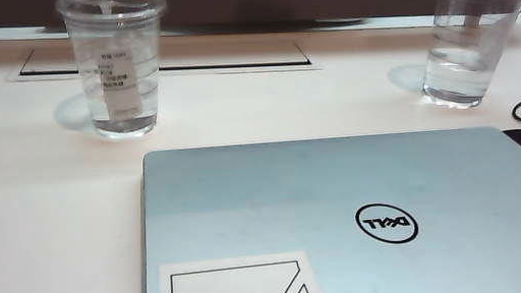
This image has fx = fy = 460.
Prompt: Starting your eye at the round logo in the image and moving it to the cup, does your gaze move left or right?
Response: left

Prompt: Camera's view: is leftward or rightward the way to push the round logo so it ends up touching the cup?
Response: leftward

